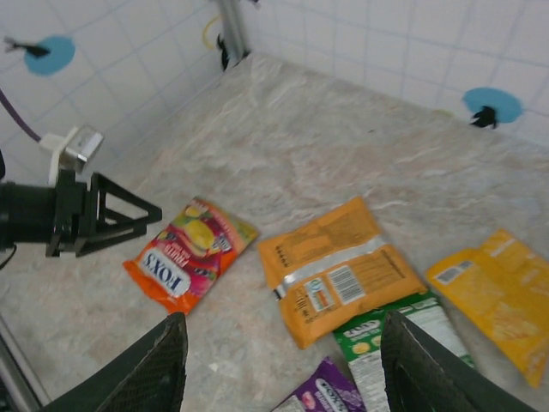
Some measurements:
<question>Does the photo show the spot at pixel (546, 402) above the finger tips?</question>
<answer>No.</answer>
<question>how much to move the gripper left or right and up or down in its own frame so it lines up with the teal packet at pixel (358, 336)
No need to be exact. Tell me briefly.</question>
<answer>You'd move 9 cm right and 23 cm down.</answer>
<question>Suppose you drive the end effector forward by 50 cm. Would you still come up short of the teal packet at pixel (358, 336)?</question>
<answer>no</answer>
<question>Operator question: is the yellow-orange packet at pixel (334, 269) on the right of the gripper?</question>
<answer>yes</answer>
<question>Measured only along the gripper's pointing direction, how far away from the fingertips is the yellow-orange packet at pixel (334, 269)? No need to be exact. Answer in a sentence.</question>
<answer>Looking down the gripper's axis, the fingertips are behind the yellow-orange packet at pixel (334, 269) by 27 cm.</answer>
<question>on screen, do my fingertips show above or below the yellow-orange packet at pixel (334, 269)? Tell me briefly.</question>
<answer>The fingertips appear below the yellow-orange packet at pixel (334, 269) in the photo.</answer>
